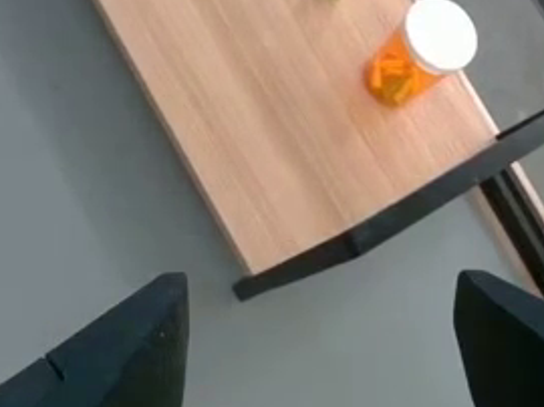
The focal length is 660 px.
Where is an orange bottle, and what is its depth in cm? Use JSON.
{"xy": [430, 49], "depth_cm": 36.2}
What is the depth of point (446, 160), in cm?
42.1
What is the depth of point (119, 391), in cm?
7.1
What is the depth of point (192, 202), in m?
0.413
